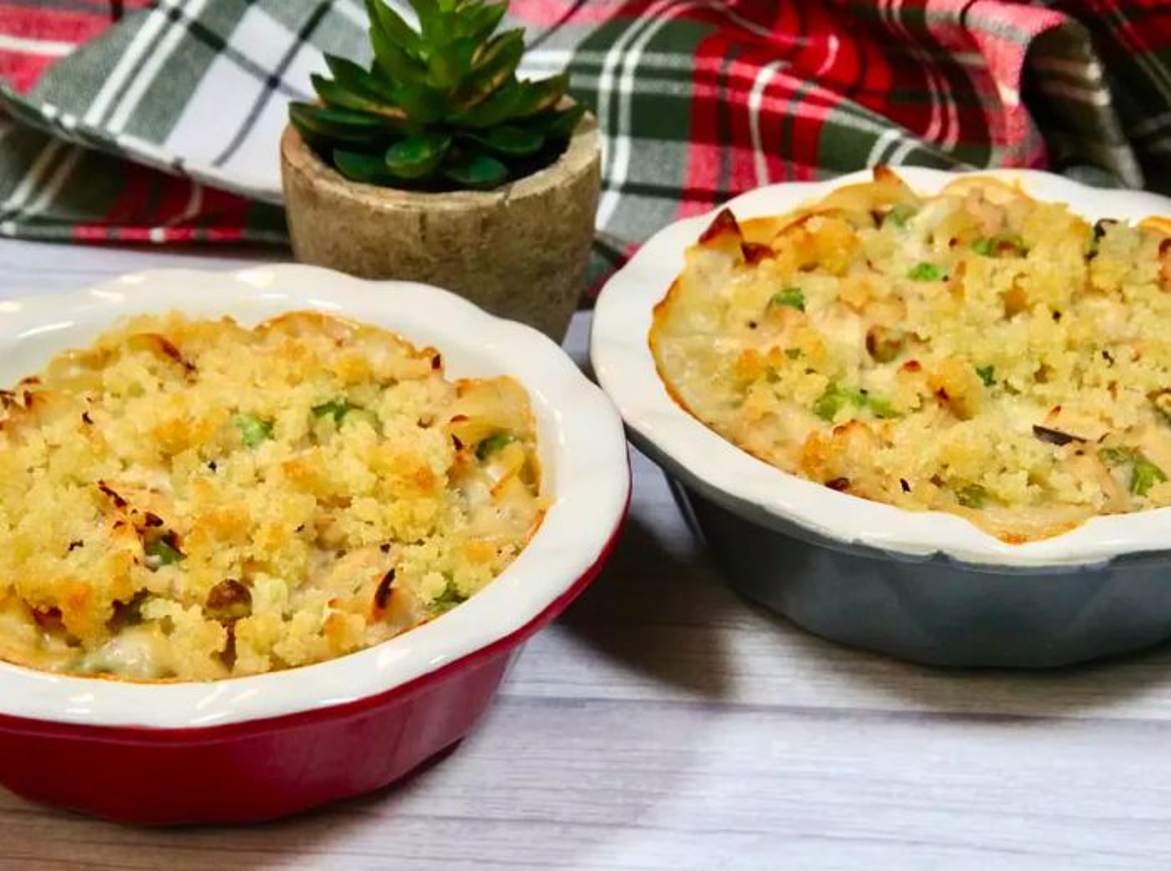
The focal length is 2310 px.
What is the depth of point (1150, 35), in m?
0.70
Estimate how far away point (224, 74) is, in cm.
75.4
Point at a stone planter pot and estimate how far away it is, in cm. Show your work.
Position in the image: (455, 233)
Edge pixels: (288, 213), (589, 246)
Size in the image = √((589 − 288)² + (246 − 213)²) = 303 px
Physical size ≈ 8.0 cm
Distance = focal length × physical size / size in the image = 2310 × 8.0 / 303 = 61.0 cm
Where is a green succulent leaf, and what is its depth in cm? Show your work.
Position in the image: (337, 124)
Edge pixels: (290, 114), (387, 132)
Size in the image = √((387 − 290)² + (132 − 114)²) = 99 px
Physical size ≈ 2.6 cm
Distance = focal length × physical size / size in the image = 2310 × 2.6 / 99 = 60.7 cm
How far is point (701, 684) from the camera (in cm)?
55.0
